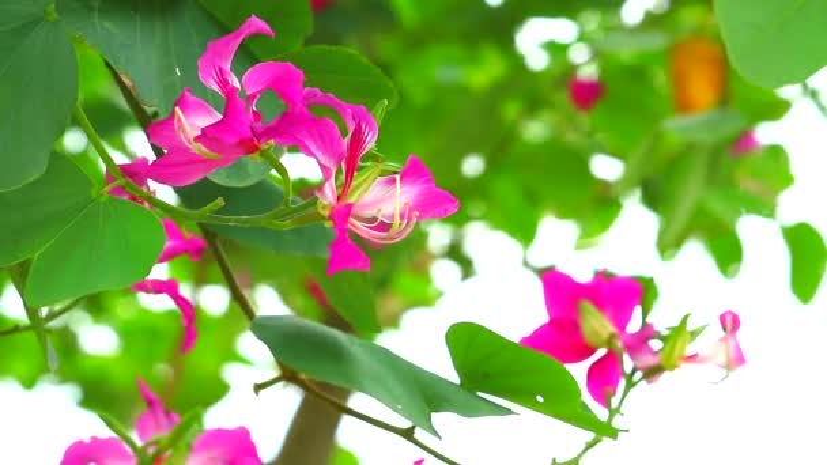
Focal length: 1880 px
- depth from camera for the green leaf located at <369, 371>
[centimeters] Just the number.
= 115
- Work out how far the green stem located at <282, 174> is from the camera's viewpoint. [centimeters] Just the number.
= 110
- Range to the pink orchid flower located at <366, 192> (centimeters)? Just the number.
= 115
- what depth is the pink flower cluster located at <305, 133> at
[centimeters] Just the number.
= 108
